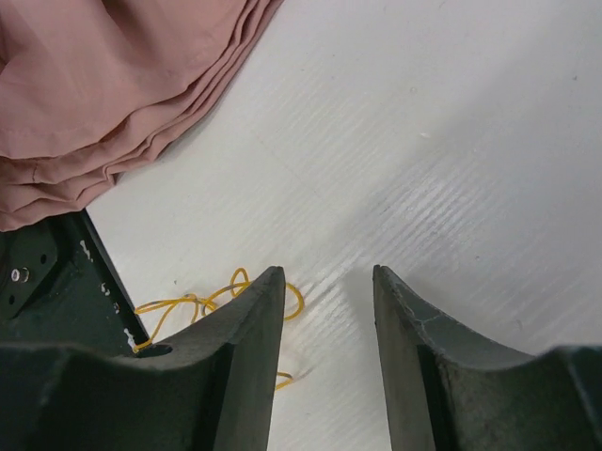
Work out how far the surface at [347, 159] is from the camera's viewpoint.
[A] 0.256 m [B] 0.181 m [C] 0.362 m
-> [B]
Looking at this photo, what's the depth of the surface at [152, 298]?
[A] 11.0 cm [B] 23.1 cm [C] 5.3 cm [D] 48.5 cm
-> [B]
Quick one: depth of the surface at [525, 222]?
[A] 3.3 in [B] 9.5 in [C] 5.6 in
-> [C]
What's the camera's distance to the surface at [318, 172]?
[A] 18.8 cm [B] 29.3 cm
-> [A]
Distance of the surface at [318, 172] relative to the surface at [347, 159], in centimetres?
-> 1.5 cm.
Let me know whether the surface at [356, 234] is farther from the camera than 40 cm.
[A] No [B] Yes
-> [A]
